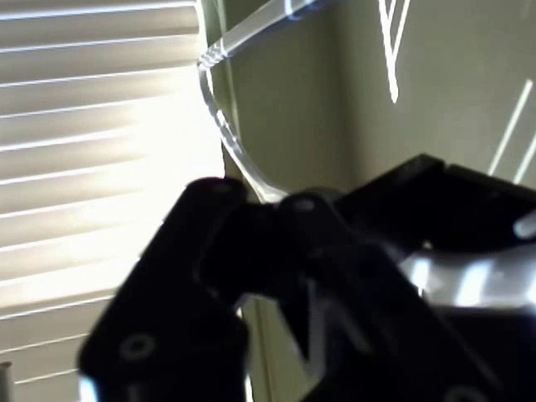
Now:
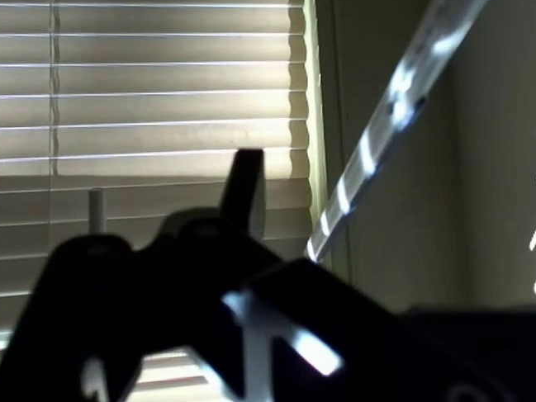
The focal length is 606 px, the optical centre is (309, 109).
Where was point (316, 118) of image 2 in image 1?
hidden
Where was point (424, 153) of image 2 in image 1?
hidden
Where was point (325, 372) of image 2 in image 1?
on the gripper
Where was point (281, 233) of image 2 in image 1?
hidden
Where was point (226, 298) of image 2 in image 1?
on the gripper
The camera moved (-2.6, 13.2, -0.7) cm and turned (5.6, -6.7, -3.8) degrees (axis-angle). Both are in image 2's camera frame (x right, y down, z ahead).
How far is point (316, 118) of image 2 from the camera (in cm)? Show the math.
In image 1: hidden, so can't triangulate
Depth by eye ≈ 44.6 cm
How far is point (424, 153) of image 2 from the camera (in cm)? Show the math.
In image 1: hidden, so can't triangulate
Depth by eye ≈ 43.8 cm
